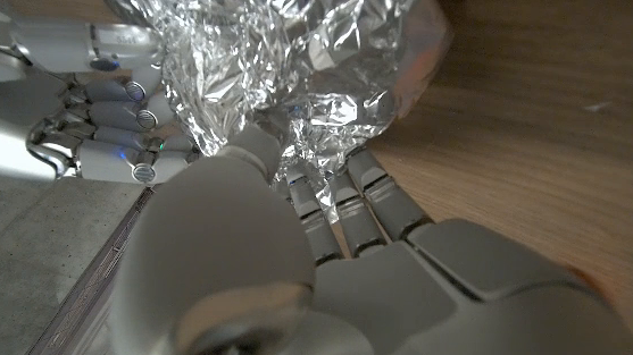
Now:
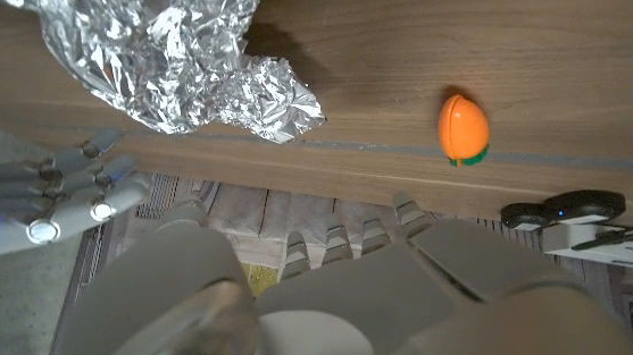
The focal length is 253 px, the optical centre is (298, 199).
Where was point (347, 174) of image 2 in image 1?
hidden
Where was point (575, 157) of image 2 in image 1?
out of view
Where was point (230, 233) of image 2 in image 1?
hidden
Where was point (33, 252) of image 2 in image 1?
[91, 203]
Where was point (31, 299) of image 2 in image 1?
[72, 242]
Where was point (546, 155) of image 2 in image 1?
out of view
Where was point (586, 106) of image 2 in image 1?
out of view
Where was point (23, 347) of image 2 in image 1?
[49, 281]
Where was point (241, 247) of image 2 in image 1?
hidden
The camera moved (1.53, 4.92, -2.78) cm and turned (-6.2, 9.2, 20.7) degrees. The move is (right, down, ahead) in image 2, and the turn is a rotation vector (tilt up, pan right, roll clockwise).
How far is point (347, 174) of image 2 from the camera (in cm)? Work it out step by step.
Match in image 1: hidden, so can't triangulate
Depth by eye ≈ 44.7 cm
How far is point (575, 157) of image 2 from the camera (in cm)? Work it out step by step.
Match in image 1: out of view, so can't triangulate
Depth by eye ≈ 26.7 cm
